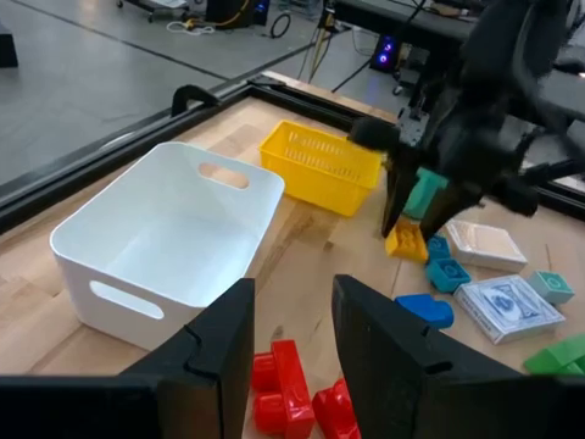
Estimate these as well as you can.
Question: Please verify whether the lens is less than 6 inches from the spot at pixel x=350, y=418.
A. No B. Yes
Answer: A. No

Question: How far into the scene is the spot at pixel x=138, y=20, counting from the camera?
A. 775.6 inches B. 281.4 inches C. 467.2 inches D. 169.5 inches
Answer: D. 169.5 inches

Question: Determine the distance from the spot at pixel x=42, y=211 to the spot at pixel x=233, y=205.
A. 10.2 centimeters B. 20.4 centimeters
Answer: B. 20.4 centimeters

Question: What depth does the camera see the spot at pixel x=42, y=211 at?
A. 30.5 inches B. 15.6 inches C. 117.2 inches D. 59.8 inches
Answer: B. 15.6 inches

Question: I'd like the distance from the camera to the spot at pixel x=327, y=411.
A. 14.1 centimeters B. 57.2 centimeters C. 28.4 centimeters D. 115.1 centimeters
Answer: C. 28.4 centimeters

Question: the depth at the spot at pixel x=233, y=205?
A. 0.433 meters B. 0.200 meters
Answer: A. 0.433 meters

